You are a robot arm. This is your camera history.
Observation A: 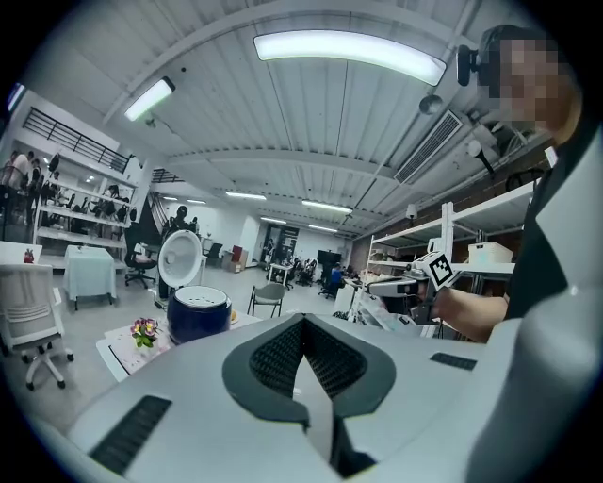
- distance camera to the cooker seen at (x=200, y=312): 0.44 metres
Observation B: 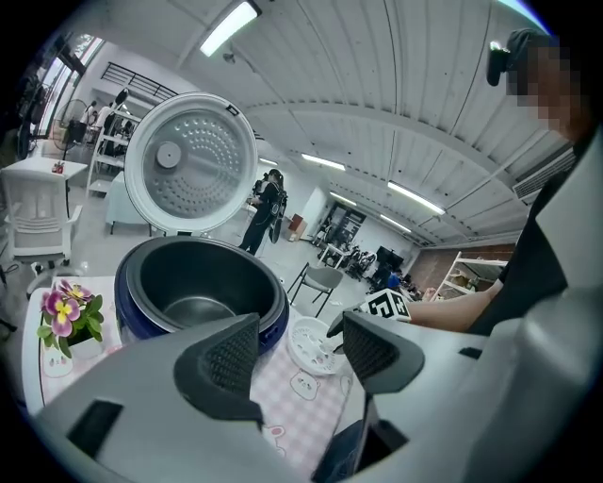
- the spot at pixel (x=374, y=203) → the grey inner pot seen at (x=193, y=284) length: 5.43 metres
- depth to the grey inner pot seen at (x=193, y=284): 0.27 metres
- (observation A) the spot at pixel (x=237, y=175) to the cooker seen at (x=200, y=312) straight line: 3.76 metres
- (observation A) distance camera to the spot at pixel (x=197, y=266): 0.67 metres
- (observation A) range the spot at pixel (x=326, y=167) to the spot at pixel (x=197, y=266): 2.32 metres
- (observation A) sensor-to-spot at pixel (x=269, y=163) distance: 2.71 metres
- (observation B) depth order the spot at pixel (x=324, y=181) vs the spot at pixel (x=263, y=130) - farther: The spot at pixel (x=324, y=181)
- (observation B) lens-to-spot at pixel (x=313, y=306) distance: 2.24 metres
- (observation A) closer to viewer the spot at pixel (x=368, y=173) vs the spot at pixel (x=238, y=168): The spot at pixel (x=368, y=173)
